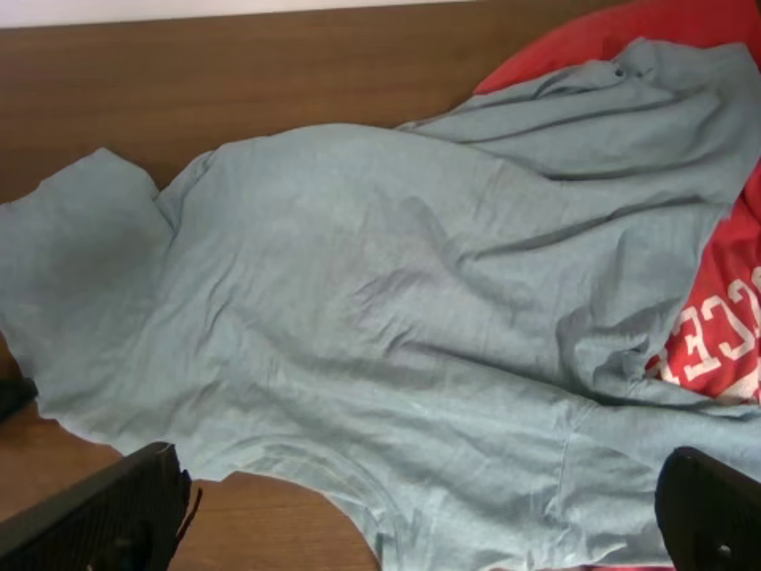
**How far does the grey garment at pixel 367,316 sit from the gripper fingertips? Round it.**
14 in.

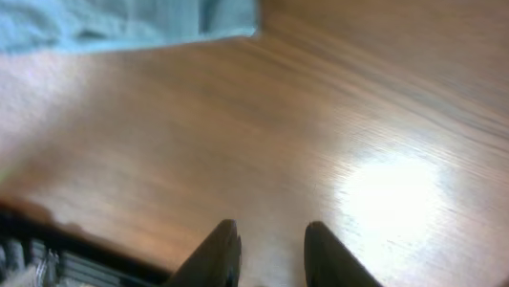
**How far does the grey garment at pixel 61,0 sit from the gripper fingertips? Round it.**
11 in.

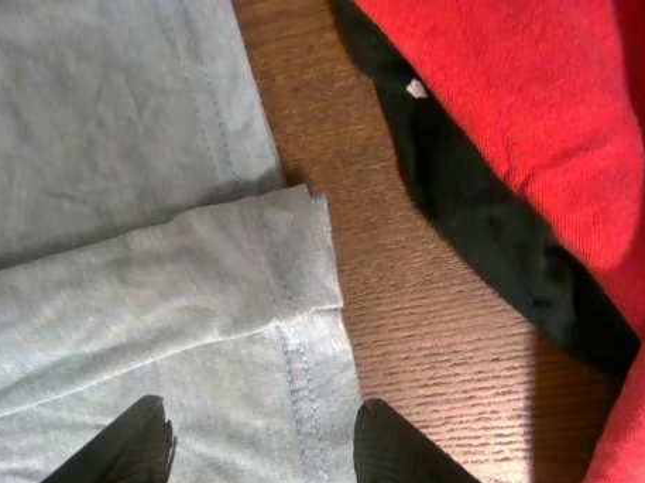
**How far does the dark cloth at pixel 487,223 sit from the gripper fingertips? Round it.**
3 in.

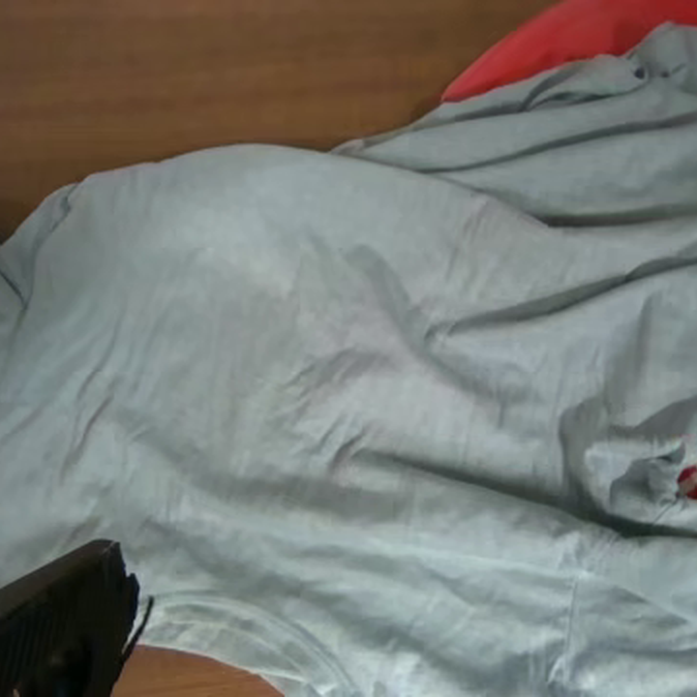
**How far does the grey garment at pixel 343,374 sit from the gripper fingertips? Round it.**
12 in.

